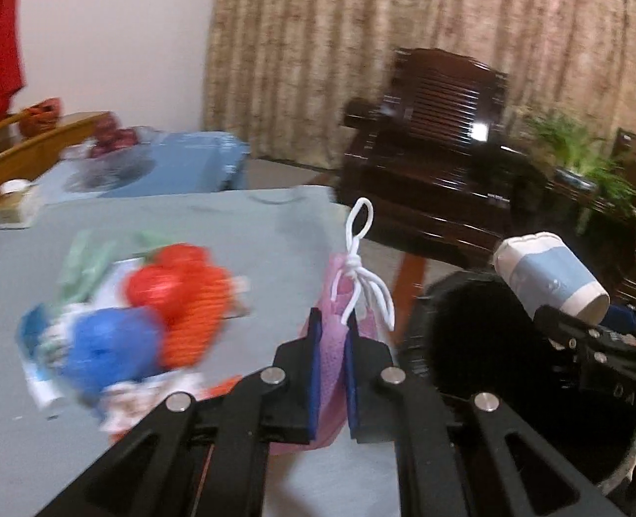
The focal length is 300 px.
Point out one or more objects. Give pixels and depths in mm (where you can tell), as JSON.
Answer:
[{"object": "blue crumpled bag", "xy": [112, 355], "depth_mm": 170}, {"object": "red bag", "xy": [166, 281], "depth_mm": 227}, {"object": "cup", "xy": [548, 274], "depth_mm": 149}, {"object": "white tube", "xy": [41, 387]}, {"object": "grey-blue tablecloth", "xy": [210, 227], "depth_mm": 431}, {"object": "small pink drawstring pouch", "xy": [337, 355]}]

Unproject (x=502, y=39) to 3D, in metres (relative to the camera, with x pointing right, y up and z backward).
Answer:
(1.151, 1.372, -1.270)

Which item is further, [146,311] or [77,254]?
[77,254]

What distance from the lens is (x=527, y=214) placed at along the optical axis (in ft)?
4.347

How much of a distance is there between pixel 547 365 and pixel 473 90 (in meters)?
1.660

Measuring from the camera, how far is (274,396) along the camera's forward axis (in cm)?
7.5

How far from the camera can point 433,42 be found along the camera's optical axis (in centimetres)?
143.6

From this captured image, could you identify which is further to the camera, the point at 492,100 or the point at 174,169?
the point at 492,100

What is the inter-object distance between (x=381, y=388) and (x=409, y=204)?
4.192 ft

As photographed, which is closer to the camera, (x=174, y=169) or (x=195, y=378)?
(x=195, y=378)

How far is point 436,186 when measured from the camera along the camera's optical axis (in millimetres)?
1180

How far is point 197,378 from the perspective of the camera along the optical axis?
21.2 centimetres

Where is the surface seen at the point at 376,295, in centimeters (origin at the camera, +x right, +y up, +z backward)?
(2.6, -1.6, -13.1)

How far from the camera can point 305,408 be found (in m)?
0.073

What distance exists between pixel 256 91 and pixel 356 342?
95.12 inches

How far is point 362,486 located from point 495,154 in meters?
1.323

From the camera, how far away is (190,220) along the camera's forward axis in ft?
1.442

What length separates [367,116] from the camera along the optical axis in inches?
45.76
